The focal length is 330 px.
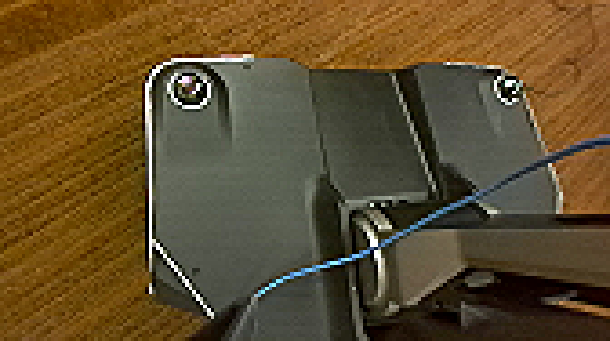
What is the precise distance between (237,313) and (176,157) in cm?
34.3

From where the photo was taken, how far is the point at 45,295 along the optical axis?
0.60 m

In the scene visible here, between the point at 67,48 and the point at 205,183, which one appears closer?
the point at 205,183

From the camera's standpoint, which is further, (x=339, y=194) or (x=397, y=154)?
(x=397, y=154)

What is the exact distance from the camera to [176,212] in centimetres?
39.7

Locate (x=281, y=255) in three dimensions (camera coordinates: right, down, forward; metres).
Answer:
(-0.028, 0.103, 0.398)

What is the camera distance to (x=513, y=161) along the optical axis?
1.848 feet

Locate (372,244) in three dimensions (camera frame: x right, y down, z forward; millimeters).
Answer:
(77, 85, 379)

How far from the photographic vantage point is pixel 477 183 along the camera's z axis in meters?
0.53

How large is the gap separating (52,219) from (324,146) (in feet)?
1.75

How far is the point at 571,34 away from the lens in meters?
1.16

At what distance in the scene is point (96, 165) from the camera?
2.137 feet

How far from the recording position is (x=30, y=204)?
0.61 metres

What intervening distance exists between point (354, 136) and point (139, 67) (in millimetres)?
497

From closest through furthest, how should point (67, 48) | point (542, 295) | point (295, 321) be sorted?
point (542, 295) → point (295, 321) → point (67, 48)

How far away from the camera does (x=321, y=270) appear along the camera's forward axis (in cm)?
39.9

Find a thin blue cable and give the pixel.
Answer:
(408, 230)

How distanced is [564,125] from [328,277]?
110.8 centimetres
